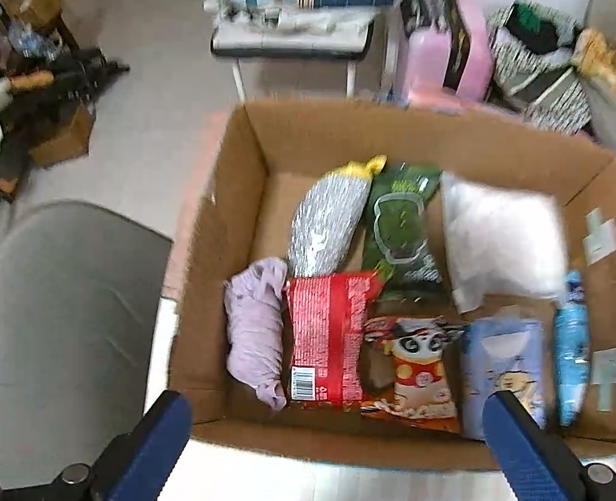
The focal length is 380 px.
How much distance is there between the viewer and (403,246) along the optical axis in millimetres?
300

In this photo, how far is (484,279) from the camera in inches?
10.99

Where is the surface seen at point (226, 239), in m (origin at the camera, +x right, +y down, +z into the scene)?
(-0.064, -0.009, 0.296)

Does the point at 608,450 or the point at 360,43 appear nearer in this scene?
the point at 608,450

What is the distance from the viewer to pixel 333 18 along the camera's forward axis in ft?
2.765

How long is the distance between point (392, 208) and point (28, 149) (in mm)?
1672

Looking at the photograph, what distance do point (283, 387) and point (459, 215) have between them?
20.5cm

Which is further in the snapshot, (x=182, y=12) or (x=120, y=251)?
(x=182, y=12)

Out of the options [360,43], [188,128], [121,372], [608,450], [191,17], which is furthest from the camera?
[191,17]

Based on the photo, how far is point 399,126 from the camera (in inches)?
11.40

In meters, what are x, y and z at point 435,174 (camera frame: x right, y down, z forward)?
(0.116, -0.071, 0.332)

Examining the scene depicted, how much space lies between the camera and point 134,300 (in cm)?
39.5

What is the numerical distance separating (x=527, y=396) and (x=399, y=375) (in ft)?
0.366

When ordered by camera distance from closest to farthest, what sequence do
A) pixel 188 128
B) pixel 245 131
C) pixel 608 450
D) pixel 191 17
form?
pixel 608 450 < pixel 245 131 < pixel 188 128 < pixel 191 17

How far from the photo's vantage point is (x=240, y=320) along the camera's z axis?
283 millimetres

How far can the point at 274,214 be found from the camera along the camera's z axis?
1.192 ft

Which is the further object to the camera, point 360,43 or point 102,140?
point 102,140

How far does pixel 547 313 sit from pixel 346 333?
200mm

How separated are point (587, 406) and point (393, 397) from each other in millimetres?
182

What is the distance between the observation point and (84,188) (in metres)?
1.319

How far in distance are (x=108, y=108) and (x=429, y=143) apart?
5.390 feet

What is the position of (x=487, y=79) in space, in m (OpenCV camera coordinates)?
(0.445, -0.445, 0.821)

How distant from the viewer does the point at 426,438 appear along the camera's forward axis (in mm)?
265
